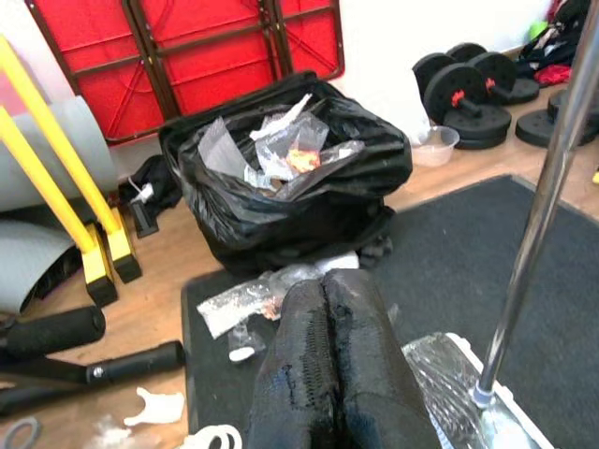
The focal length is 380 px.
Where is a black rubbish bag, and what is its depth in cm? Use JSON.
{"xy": [256, 233], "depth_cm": 70.1}
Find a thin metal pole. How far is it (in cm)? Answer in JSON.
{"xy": [541, 214], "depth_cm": 33.9}
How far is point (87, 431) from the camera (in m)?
0.658
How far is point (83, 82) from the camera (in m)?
1.064
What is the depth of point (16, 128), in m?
0.821
